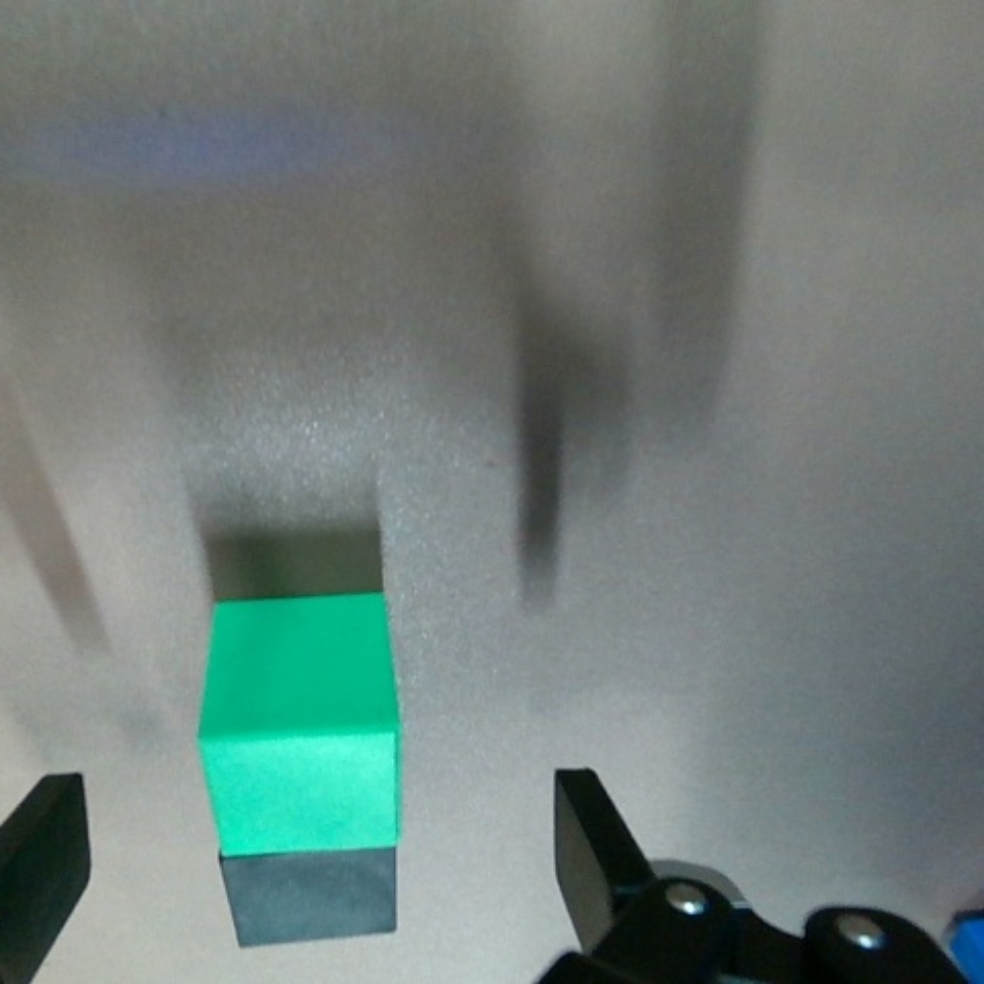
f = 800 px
The planar move that aligns the end effector with the black cube located at (310, 894) is 4 mm left and 34 mm down.
Distance from the fingertips to the green cube located at (302, 718): 32 mm.
The distance between the lens and the black cube located at (310, 894) is 182 mm.
